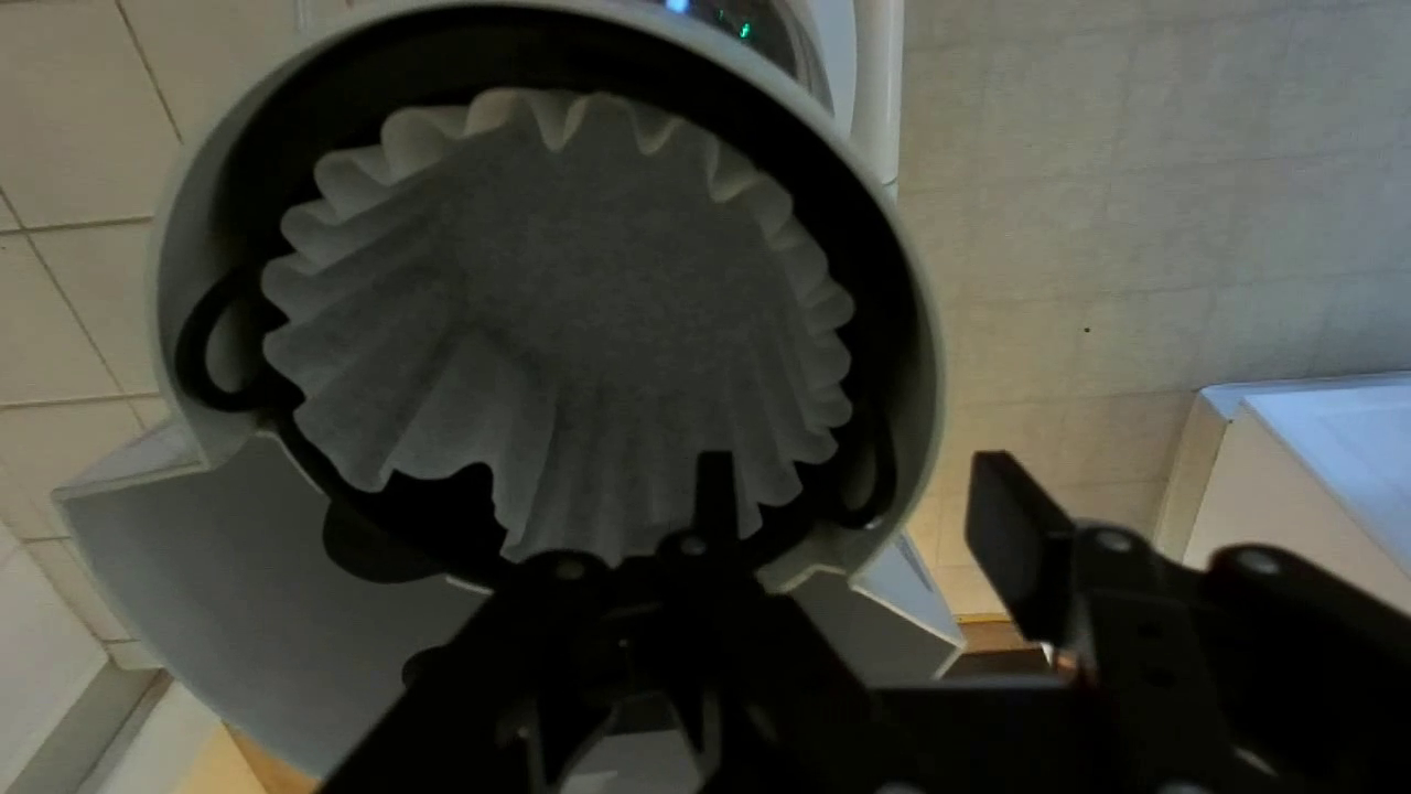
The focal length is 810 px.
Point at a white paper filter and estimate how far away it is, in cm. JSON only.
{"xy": [560, 299], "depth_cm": 21.8}
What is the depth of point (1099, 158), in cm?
132.2
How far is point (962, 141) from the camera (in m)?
1.321
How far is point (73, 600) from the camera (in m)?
0.617
